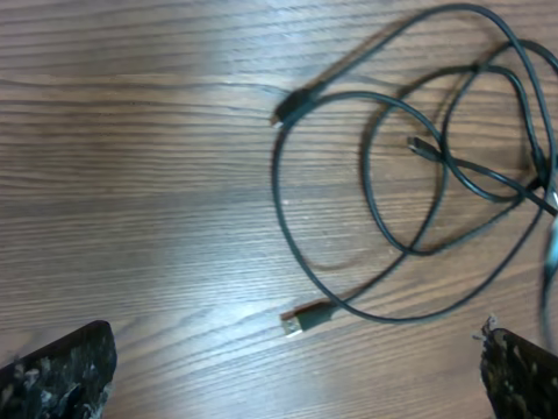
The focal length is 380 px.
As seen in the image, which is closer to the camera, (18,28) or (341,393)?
(18,28)

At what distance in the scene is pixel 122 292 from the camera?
26.9 centimetres

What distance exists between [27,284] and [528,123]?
375 millimetres

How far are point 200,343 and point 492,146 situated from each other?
27.3 cm

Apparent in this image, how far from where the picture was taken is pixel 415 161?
27.4 centimetres

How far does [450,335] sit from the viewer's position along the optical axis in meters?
0.346

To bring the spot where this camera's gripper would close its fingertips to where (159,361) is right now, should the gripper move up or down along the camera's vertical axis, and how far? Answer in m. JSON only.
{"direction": "down", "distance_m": 0.082}

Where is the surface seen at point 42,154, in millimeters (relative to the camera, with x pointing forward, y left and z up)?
(228, 138, 32)

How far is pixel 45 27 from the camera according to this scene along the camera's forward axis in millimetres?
207

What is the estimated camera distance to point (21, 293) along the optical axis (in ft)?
0.840

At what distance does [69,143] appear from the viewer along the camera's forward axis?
9.01 inches

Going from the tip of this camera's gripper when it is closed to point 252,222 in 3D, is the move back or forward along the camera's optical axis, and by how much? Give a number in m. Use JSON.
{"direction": "forward", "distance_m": 0.173}

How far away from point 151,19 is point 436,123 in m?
0.197

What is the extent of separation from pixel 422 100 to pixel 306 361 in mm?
230

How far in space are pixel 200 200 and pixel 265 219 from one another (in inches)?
1.83

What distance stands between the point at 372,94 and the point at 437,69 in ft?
0.169

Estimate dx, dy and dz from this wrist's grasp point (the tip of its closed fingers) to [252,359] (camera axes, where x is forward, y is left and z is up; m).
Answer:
(0.216, 0.026, -0.089)

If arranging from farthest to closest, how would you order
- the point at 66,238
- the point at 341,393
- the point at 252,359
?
the point at 341,393 > the point at 252,359 > the point at 66,238

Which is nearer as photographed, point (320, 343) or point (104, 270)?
point (104, 270)

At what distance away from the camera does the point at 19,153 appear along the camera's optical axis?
226 millimetres

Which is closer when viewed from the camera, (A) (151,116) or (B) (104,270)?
(A) (151,116)

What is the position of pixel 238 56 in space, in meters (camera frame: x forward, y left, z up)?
(0.228, 0.024, 0.092)

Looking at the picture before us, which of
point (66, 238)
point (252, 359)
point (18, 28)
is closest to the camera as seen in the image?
point (18, 28)

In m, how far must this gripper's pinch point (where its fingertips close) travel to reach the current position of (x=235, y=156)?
0.172

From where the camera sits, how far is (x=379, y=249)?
0.295 m

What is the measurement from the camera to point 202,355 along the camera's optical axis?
30.0cm

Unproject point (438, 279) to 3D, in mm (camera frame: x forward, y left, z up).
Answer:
(318, -139, -61)
